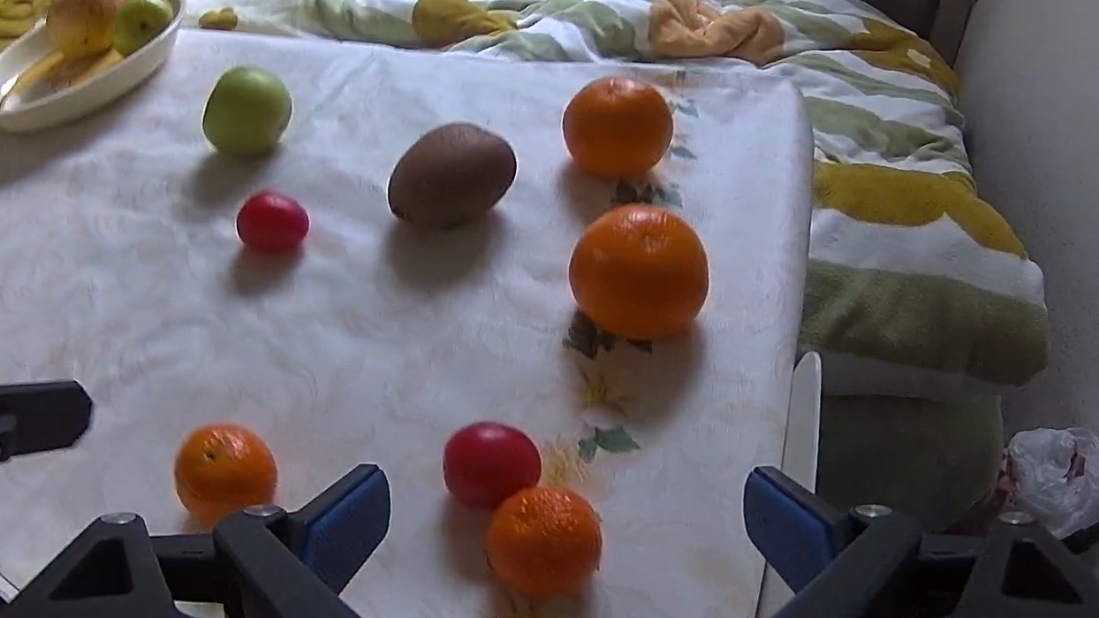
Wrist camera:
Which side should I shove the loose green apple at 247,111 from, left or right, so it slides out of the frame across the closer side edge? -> Right.
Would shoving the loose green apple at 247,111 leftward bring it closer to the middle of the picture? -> No.
